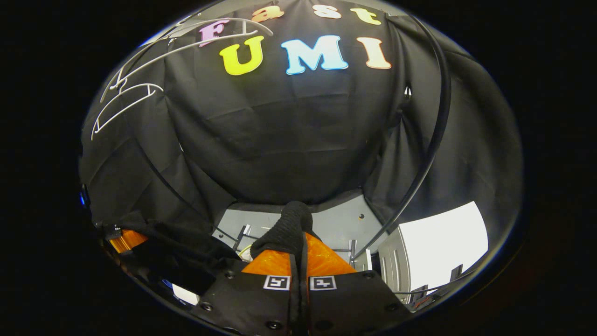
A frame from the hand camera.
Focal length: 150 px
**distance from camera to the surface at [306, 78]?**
66.5 centimeters.

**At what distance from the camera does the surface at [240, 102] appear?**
74.7 centimeters.

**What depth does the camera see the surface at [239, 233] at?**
110.3 centimeters.

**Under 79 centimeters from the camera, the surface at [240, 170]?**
Nope.

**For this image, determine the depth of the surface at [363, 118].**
79.0 centimeters.

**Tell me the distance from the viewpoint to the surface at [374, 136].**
89.6 centimeters.

